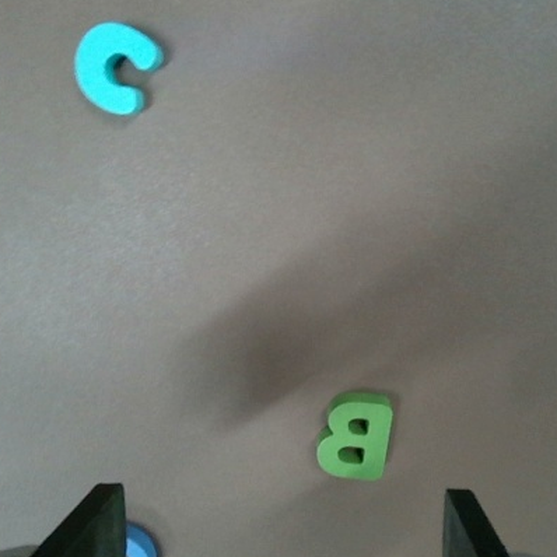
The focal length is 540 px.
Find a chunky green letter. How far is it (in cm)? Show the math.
Pixel: (353, 442)
Edge pixels: (324, 429), (388, 440)
Size in pixels = √((388 − 324)² + (440 − 429)²) = 65 px
Physical size ≈ 2.3 cm
Depth = focal length × physical size ÷ size in pixels = 540 × 2.3 ÷ 65 = 19.1 cm
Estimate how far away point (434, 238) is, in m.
0.180
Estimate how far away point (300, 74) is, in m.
0.166
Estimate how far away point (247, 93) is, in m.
0.168
